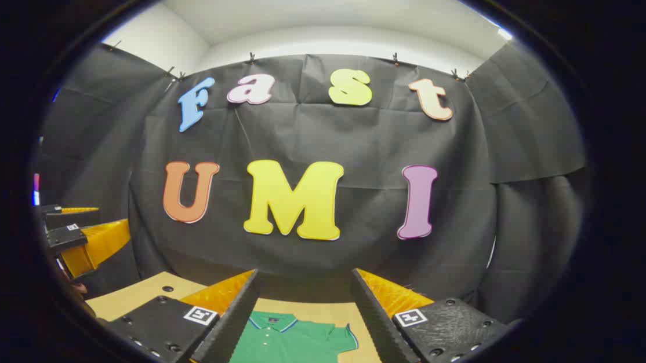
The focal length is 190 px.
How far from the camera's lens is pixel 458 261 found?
578 mm

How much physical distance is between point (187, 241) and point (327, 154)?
697 mm

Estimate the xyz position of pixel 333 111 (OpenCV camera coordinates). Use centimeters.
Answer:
(4.7, -33.7, 73.7)

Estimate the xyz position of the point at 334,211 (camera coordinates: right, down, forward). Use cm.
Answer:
(4.2, 11.6, 62.8)

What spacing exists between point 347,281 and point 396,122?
76.8cm

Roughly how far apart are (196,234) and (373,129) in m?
0.87

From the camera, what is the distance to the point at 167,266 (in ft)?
1.81

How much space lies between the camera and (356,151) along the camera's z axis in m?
0.69

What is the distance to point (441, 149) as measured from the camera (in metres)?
0.68

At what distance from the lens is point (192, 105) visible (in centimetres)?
70.6

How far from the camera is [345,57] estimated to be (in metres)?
0.82

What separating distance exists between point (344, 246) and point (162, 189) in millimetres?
824

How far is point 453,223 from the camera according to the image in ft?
2.05

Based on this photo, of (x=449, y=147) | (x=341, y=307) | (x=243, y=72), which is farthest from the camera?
(x=243, y=72)

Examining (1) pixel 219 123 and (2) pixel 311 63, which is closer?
(1) pixel 219 123

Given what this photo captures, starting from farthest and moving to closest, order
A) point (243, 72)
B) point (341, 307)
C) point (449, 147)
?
point (243, 72) → point (449, 147) → point (341, 307)

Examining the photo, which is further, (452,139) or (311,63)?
(311,63)

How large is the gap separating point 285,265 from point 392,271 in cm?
41.8

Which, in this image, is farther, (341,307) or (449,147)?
(449,147)

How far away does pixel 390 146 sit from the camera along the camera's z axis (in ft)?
2.31

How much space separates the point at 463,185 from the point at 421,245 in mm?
350

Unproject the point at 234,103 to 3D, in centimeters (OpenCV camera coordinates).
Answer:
(-39.9, -42.0, 72.2)

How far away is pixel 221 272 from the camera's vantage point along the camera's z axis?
573 millimetres
